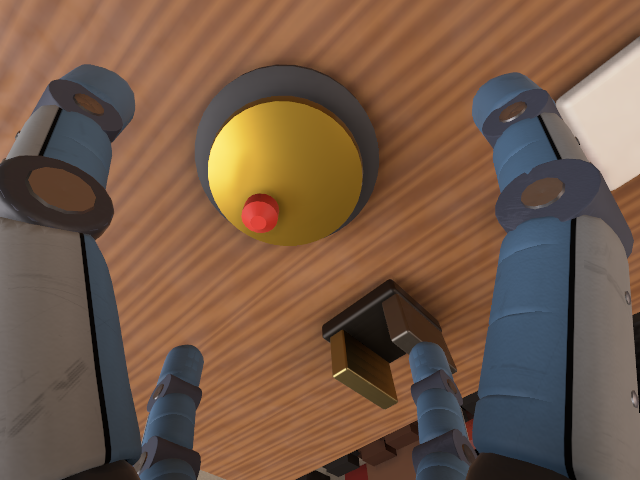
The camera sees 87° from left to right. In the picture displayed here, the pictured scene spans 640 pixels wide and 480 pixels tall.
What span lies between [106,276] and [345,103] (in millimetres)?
242

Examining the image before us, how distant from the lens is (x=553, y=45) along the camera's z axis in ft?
0.851

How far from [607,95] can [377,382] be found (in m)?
0.335

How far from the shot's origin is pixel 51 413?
0.039m

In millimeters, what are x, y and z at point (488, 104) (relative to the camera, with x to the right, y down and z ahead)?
(48, -39, 95)

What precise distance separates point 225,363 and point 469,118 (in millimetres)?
408

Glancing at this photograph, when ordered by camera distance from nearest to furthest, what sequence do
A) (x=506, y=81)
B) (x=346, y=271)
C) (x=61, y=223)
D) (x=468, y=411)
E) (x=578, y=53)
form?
1. (x=61, y=223)
2. (x=506, y=81)
3. (x=578, y=53)
4. (x=346, y=271)
5. (x=468, y=411)

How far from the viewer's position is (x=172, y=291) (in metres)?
0.383

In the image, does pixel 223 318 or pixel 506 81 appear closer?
pixel 506 81

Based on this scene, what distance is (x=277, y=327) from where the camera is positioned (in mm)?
419

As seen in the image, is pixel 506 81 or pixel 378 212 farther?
pixel 378 212

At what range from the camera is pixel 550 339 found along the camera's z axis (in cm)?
4.6

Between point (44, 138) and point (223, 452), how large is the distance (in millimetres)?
657

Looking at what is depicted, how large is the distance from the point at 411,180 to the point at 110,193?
284 millimetres

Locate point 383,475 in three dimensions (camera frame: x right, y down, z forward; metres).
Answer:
(0.338, 1.253, 1.786)

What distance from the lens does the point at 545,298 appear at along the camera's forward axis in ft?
0.163

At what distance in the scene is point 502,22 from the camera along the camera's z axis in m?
0.250

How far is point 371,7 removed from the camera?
0.243 meters

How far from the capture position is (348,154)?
25.5 centimetres

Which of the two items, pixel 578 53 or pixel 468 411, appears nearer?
pixel 578 53

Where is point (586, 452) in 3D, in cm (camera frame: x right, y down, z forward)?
(3.0, 2.4, 3.7)

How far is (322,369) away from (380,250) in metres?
0.209

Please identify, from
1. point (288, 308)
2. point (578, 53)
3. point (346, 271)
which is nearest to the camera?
point (578, 53)
